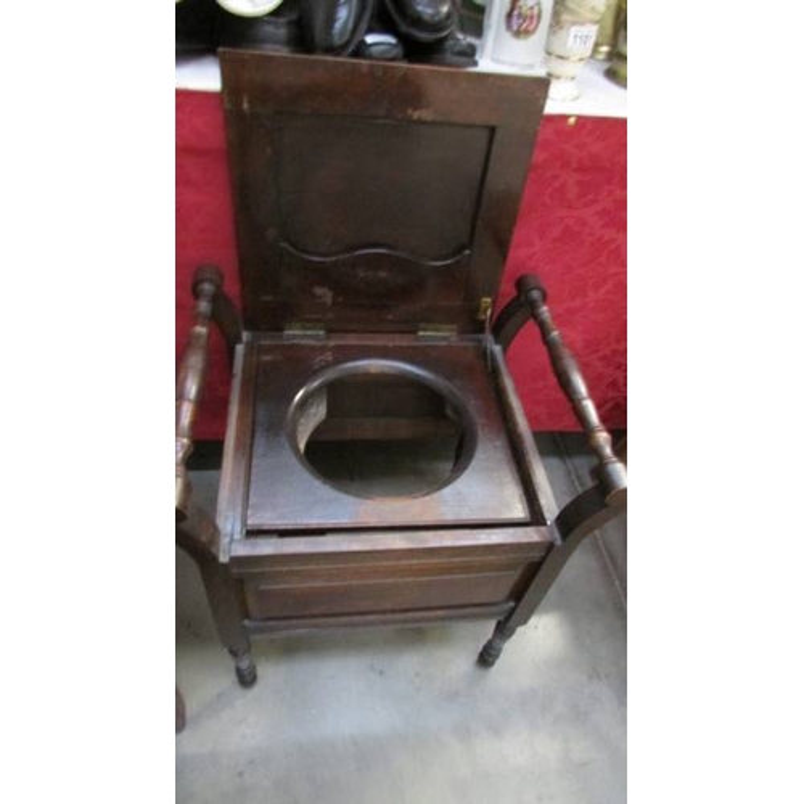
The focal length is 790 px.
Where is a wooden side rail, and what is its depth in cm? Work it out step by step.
Location: (192, 381)
Edges: (179, 520), (208, 266)
Size in the image = √((208 − 179)² + (520 − 266)²) = 256 px
Actual size ≈ 33.2 cm
Depth = focal length × actual size ÷ size in the image = 790 × 33.2 ÷ 256 = 102.5 cm
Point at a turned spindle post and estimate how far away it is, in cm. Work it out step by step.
Location: (574, 389)
Edges: (525, 275), (621, 502)
Size in the image = √((621 − 525)² + (502 − 275)²) = 246 px
Actual size ≈ 34.4 cm
Depth = focal length × actual size ÷ size in the image = 790 × 34.4 ÷ 246 = 110.5 cm
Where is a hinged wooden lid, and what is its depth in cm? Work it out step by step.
Location: (372, 188)
Edges: (237, 195), (523, 182)
Size in the image = √((523 − 237)² + (195 − 182)²) = 286 px
Actual size ≈ 41.1 cm
Depth = focal length × actual size ÷ size in the image = 790 × 41.1 ÷ 286 = 113.5 cm
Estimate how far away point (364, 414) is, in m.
1.39
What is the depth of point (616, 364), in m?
1.58
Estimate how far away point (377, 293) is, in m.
1.25
